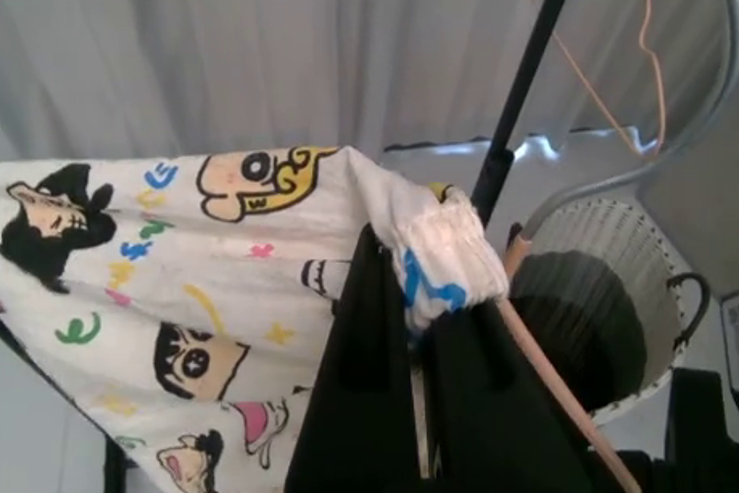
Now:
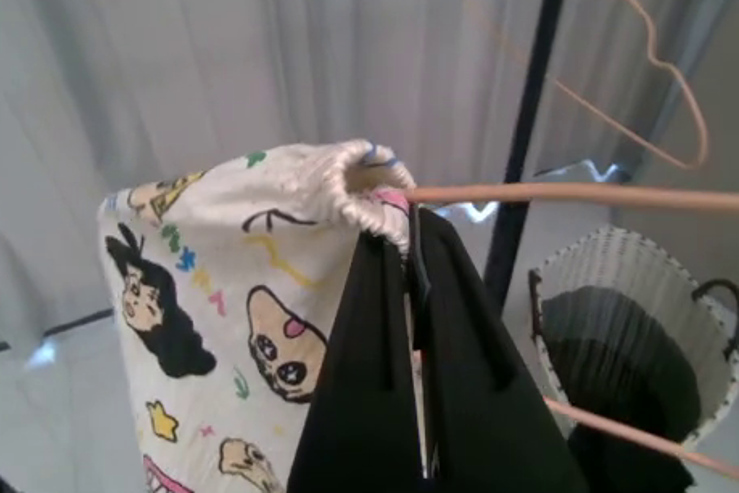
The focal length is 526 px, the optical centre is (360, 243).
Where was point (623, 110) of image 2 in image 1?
[684, 81]
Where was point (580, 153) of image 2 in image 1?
[627, 119]
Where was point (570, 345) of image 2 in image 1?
[548, 302]
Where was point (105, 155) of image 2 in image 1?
[145, 24]
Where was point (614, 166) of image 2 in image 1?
[659, 139]
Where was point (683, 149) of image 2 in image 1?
[728, 136]
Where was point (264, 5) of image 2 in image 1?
out of view
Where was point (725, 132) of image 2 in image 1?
out of view
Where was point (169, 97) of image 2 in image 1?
out of view
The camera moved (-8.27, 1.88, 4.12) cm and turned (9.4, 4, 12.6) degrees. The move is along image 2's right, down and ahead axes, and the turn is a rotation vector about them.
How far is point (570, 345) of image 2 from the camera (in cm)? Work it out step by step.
In image 1: (548, 302)
Lens distortion: small
Without the rotation = (548, 302) rotated by (-9.4, -4, -12.6) degrees = (530, 349)
Disparity in x = 530 - 570 = -40 px
Pixels from centre = 530 - 360 = 170 px
Depth = (focal length * move right - pixels from centre * move ahead) / disparity = (526 * (-8.27) - 170 * 4.12) / (-40) = (-4350.02 - 700.4) / (-40) = -5050.42 / (-40) = 126.3 cm
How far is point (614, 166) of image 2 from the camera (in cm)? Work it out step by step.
In image 1: (659, 139)
Lens distortion: small
Without the rotation = (659, 139) rotated by (-9.4, -4, -12.6) degrees = (587, 173)
Disparity in x = 587 - 614 = -27 px
Pixels from centre = 587 - 360 = 227 px
Depth = (focal length * move right - pixels from centre * move ahead) / disparity = (526 * (-8.27) - 227 * 4.12) / (-27) = (-4350.02 - 935.24) / (-27) = -5285.26 / (-27) = 195.8 cm
